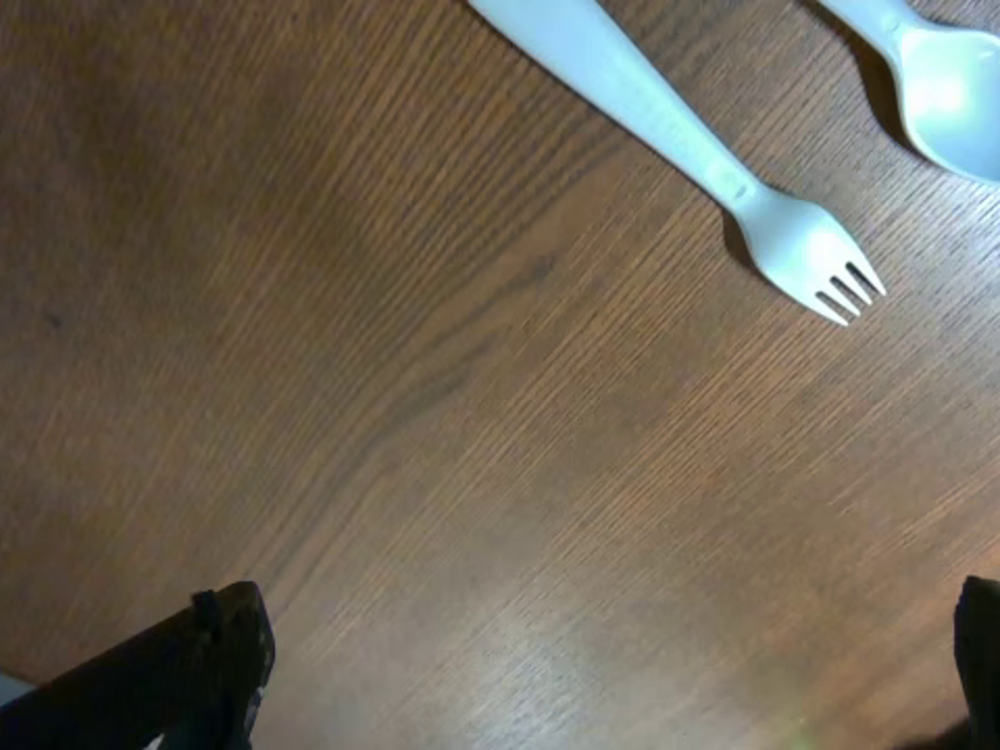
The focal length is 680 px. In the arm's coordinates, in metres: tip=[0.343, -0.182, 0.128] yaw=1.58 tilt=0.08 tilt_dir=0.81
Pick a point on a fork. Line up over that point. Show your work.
Fork: at (807, 257)
Where the gripper would land: (574, 283)
Offset right in the image ≈ 0.070 m
Offset up in the image ≈ 0.011 m
Image right, in the arm's axes = (cos(yaw), sin(yaw)) = (cos(1.58), sin(1.58)) = (-0.009, 1.000)
Image up, in the arm's axes = (-sin(yaw), cos(yaw)) = (-1.000, -0.009)
Move = offset right × image right + offset up × image up = 0.070 × (-0.009, 1.000) + 0.011 × (-1.000, -0.009) = (-0.012, 0.070) m
Goal = tip + move = (0.343, -0.182) + (-0.012, 0.070) = (0.331, -0.112) m
Length of the move = √((-0.012)² + 0.070²) = 0.071 m
Lined up before moving (within 0.02 m)? 0.071 ≥ 0.02, so no
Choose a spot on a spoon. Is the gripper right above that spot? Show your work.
Spoon: at (980, 117)
Where the gripper would land: (574, 283)
Offset right in the image ≈ 0.114 m
Offset up in the image ≈ 0.051 m
Image right, in the arm's axes = (cos(yaw), sin(yaw)) = (cos(1.58), sin(1.58)) = (-0.009, 1.000)
Image up, in the arm's axes = (-sin(yaw), cos(yaw)) = (-1.000, -0.009)
Move = offset right × image right + offset up × image up = 0.114 × (-0.009, 1.000) + 0.051 × (-1.000, -0.009) = (-0.052, 0.114) m
Goal = tip + move = (0.343, -0.182) + (-0.052, 0.114) = (0.291, -0.068) m
Length of the move = √((-0.052)² + 0.114²) = 0.125 m
Lined up (within 0.02 m)? 0.125 ≥ 0.02, so no
